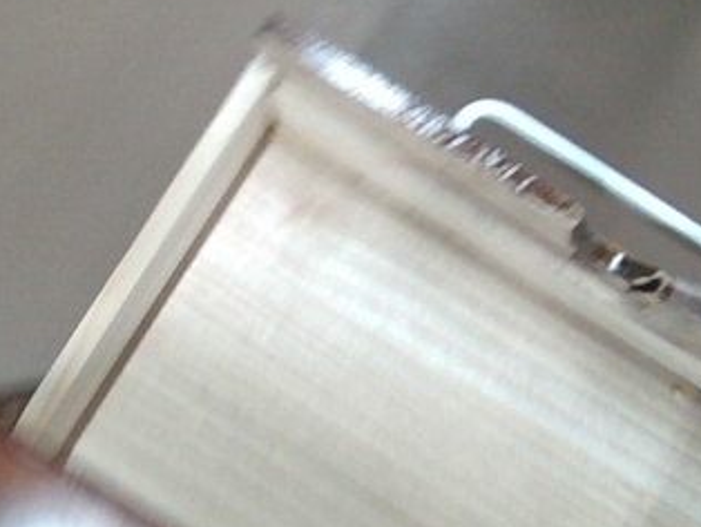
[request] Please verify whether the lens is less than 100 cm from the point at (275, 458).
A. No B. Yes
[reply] B
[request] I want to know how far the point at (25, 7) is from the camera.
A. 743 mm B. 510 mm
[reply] B
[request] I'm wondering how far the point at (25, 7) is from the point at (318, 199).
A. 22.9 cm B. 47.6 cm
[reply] A
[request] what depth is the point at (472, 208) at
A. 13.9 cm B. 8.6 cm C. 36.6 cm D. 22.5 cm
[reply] C
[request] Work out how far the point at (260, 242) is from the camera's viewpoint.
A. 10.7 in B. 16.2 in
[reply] B
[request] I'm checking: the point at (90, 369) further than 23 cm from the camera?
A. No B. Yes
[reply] B
